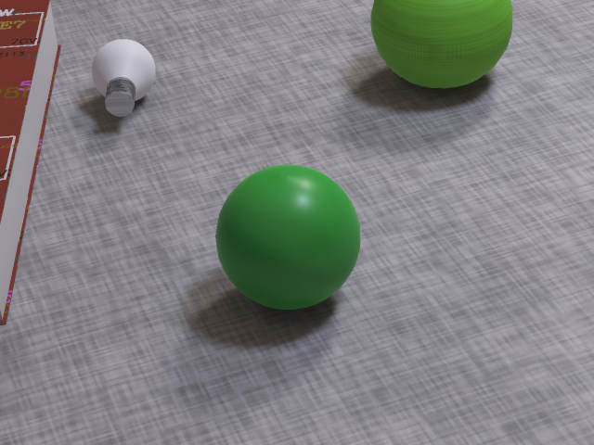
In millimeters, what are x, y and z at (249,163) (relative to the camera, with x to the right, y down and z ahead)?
(-22, -27, 707)

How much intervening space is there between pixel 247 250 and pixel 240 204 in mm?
19

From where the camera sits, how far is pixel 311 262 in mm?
583

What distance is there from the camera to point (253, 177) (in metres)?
0.598

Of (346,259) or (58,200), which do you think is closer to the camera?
(346,259)

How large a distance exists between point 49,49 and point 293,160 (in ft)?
0.512

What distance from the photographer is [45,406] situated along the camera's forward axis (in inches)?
22.74

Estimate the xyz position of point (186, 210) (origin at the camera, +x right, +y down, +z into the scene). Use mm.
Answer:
(-48, -5, 678)

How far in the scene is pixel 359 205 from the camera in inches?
26.52

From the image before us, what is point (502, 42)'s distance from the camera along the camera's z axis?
728 mm

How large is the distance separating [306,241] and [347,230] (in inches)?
0.76

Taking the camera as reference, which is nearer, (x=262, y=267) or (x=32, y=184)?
(x=262, y=267)

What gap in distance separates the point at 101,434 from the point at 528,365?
160 mm

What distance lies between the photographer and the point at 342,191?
60.1 centimetres

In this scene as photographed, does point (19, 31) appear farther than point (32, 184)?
Yes

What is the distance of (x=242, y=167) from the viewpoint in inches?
27.73

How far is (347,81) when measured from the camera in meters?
0.763
